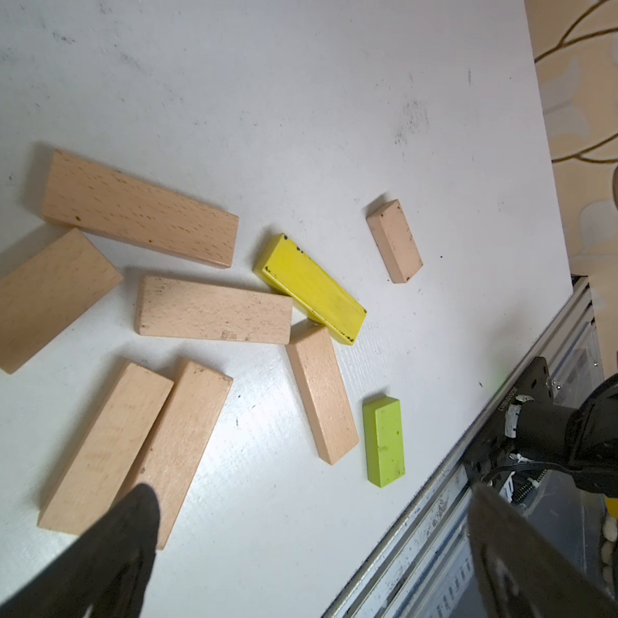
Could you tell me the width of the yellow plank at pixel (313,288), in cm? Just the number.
2.9
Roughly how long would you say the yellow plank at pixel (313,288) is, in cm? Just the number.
9.0
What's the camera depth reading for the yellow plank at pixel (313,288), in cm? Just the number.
23.1
